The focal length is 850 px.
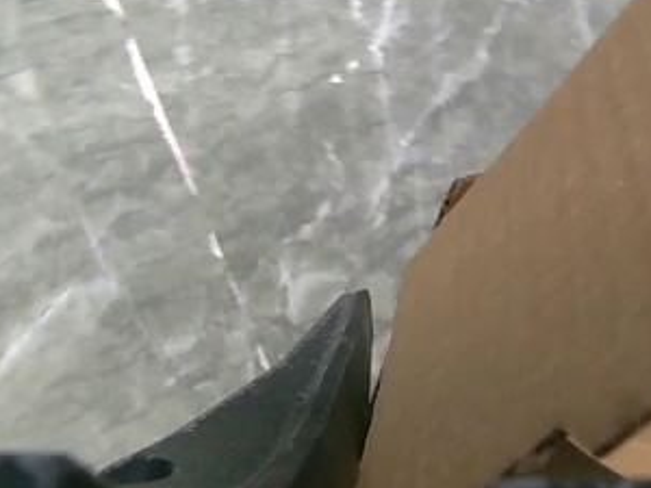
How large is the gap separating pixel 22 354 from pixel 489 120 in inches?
7.63

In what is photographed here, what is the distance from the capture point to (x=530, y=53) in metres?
0.364

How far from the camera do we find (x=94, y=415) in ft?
0.843

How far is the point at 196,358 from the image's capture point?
272 mm

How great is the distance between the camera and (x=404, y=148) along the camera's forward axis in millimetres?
324

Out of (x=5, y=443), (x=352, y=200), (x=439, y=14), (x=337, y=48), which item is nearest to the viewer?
(x=5, y=443)

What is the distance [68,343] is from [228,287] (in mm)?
51

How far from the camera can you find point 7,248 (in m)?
0.267

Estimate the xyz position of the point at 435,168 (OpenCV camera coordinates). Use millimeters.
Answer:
(43, -29, 326)

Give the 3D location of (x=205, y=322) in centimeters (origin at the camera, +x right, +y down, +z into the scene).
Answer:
(-3.7, 2.5, 27.7)

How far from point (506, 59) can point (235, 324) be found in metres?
0.168

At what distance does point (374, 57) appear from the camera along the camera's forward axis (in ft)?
1.102

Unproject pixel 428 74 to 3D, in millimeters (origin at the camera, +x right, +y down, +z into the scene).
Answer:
(42, -69, 341)

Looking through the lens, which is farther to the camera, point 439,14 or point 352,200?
point 439,14

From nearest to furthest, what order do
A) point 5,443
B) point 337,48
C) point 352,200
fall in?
1. point 5,443
2. point 352,200
3. point 337,48

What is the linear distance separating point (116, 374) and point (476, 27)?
20.6 cm

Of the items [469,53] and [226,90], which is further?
[469,53]

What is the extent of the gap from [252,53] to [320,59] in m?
0.026

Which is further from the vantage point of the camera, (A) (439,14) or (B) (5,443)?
(A) (439,14)

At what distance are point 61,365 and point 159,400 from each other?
3.0cm

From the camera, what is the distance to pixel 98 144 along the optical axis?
0.288m

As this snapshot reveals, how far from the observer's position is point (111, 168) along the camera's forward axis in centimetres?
28.6

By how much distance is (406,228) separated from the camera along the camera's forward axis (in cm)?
31.2
